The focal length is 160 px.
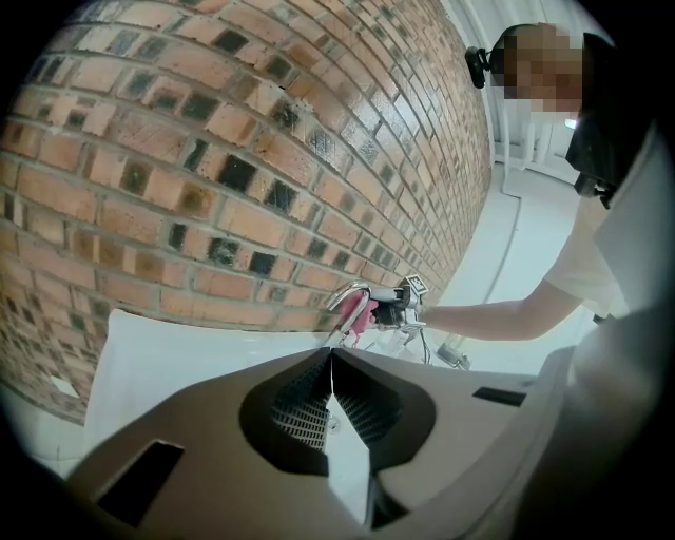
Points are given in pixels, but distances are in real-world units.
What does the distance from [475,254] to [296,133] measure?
1.720 m

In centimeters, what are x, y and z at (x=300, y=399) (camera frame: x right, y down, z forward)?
(-1.8, 7.0, 6.8)

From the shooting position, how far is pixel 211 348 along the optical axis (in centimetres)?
24.8

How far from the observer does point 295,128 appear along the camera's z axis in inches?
8.04

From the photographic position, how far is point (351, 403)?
8.0 centimetres

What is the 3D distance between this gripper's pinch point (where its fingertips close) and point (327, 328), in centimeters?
40.7

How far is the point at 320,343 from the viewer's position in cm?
44.6

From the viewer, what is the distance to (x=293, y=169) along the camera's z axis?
0.236 metres

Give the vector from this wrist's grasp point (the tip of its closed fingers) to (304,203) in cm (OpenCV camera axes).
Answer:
(-6.2, -16.8, 16.5)

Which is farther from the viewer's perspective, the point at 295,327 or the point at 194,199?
the point at 295,327

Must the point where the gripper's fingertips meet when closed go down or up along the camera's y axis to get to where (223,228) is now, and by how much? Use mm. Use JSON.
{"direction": "up", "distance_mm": 112}

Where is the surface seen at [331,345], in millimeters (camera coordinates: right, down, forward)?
(-6, 220, 412)

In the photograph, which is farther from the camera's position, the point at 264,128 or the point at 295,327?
the point at 295,327

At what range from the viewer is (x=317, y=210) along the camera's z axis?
296 millimetres

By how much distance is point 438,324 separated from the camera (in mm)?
386

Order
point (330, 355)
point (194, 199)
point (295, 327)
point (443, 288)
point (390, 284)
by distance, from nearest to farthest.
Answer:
point (330, 355) → point (194, 199) → point (295, 327) → point (390, 284) → point (443, 288)

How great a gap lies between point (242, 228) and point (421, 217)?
56.6cm

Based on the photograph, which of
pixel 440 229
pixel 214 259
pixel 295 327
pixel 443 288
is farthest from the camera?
pixel 443 288

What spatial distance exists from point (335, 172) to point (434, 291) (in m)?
1.158

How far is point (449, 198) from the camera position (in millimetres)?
615

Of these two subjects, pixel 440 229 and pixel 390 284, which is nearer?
pixel 390 284

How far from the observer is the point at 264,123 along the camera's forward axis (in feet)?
0.584

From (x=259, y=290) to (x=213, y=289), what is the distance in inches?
3.46

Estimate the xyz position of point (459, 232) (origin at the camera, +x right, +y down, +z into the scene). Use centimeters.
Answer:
(84.7, -22.6, 89.9)

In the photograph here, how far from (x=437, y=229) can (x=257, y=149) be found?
74.8 centimetres

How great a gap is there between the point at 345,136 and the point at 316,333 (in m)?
0.504

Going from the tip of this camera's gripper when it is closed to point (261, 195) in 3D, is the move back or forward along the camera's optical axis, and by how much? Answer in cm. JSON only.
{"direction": "forward", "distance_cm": 11.8}
